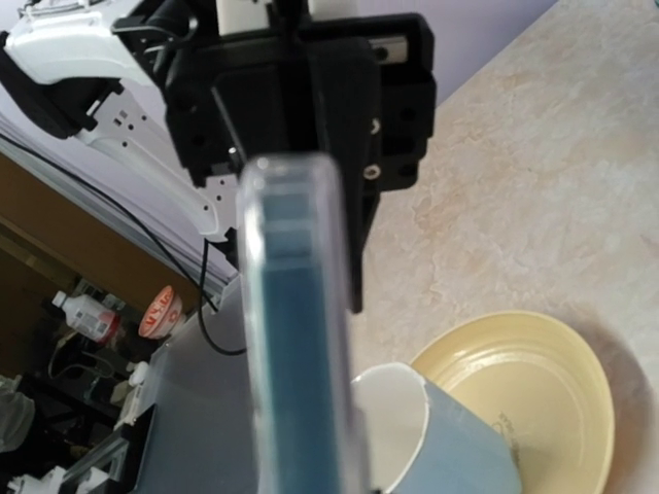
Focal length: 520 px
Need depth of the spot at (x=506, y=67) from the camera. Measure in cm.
approximately 63 centimeters
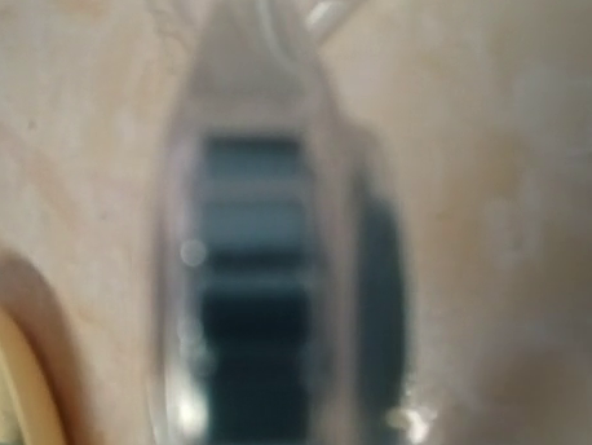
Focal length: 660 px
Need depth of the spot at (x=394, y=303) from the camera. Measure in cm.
approximately 15 centimeters
